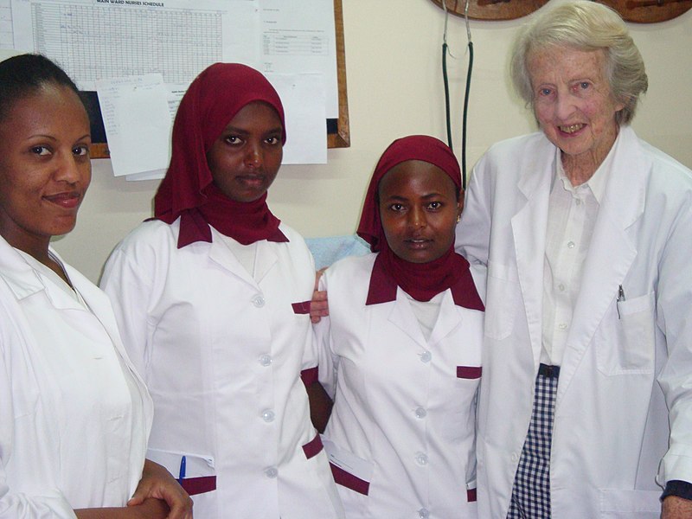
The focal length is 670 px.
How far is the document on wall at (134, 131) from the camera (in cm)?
188.7
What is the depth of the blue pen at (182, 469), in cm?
135.2
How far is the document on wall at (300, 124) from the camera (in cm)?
205.7
